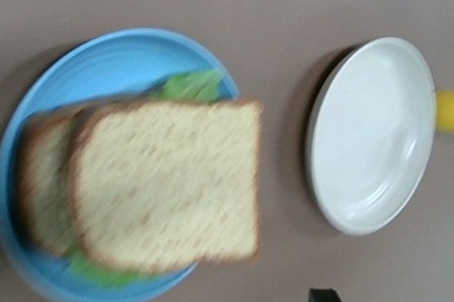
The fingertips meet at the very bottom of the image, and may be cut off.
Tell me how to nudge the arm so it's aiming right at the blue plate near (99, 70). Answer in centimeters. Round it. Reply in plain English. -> Jog 5 cm to the left and 6 cm up.
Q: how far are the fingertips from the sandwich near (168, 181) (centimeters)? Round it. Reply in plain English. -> 19 cm away.
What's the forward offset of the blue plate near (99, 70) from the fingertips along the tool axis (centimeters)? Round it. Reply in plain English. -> 22 cm forward.
